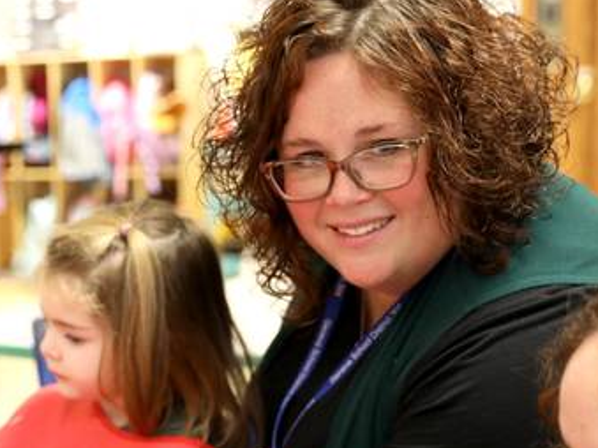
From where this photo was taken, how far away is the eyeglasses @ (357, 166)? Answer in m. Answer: 1.79 metres.
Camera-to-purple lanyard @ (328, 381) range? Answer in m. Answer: 1.92 metres.
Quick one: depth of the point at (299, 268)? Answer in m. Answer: 2.01 metres.
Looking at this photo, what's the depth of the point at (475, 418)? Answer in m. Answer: 1.71 metres.
